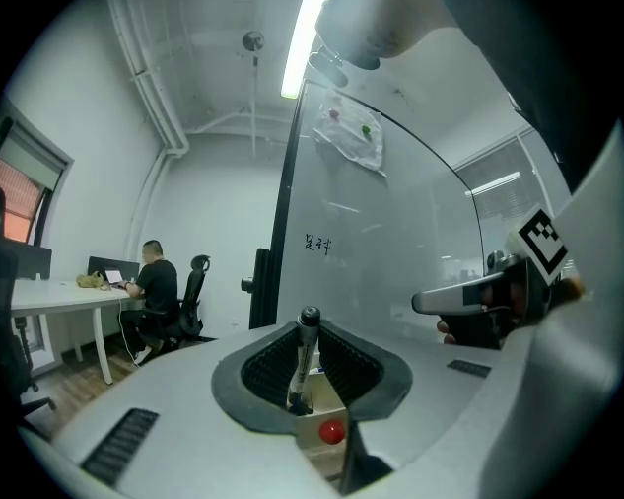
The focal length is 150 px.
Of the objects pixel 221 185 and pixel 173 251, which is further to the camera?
pixel 221 185

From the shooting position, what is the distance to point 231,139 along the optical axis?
2012 millimetres

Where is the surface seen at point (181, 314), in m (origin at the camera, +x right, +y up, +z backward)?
(-1.156, -0.578, -1.006)

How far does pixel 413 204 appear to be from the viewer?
366 mm

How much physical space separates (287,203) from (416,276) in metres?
0.354

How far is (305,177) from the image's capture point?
261 millimetres

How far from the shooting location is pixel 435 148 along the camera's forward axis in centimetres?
151.4

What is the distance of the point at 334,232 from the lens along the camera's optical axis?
0.873 feet

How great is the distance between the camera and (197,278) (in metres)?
1.145

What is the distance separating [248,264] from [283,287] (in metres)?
1.816

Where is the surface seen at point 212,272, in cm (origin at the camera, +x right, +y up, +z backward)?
(-127.8, -30.0, -168.8)

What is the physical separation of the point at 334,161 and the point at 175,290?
5.823ft

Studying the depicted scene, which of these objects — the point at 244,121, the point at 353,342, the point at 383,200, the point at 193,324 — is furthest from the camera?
the point at 244,121

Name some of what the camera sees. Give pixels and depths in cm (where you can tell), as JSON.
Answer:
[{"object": "person", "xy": [157, 288]}, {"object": "whiteboard marker", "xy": [308, 336], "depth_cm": 10.2}, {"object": "red ball", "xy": [333, 431]}]

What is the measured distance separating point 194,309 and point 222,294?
53.1 cm

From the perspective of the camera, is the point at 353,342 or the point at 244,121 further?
the point at 244,121

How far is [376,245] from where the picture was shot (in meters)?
0.296

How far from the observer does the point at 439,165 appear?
511mm
